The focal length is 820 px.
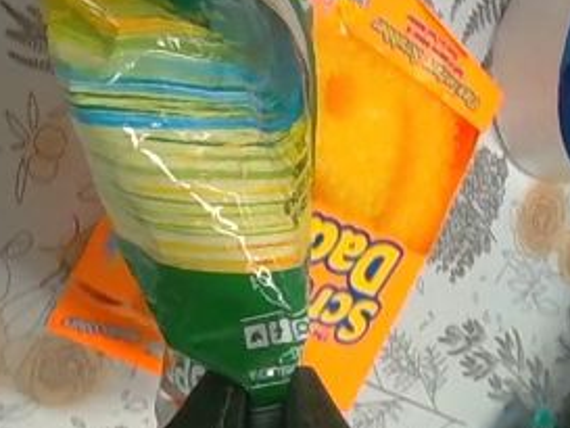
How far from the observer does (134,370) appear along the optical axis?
284mm

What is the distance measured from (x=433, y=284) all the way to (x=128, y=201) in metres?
0.270

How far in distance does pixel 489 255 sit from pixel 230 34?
0.991 feet

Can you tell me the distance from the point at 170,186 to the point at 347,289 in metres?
0.173

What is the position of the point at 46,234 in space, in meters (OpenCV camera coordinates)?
(-0.075, 0.007, 0.257)

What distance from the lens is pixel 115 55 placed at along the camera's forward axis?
10.8 centimetres

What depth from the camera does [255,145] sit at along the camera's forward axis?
11.5cm

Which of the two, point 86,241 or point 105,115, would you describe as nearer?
point 105,115

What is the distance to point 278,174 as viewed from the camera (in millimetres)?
118

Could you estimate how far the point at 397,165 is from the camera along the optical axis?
0.288 m

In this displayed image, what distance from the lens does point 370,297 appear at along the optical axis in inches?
11.34

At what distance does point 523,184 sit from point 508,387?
10.6cm

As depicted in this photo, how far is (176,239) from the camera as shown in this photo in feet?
0.390

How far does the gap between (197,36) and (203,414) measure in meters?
0.051

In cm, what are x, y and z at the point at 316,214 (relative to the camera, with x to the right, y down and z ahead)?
(1.0, 0.0, 26.8)

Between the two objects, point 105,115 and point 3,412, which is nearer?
point 105,115

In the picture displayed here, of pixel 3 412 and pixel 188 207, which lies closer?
pixel 188 207

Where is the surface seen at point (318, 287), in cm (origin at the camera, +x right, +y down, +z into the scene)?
(1.1, 2.5, 27.4)

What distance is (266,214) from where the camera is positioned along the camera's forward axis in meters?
0.119

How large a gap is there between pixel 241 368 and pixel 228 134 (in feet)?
0.123

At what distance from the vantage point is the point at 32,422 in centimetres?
26.4
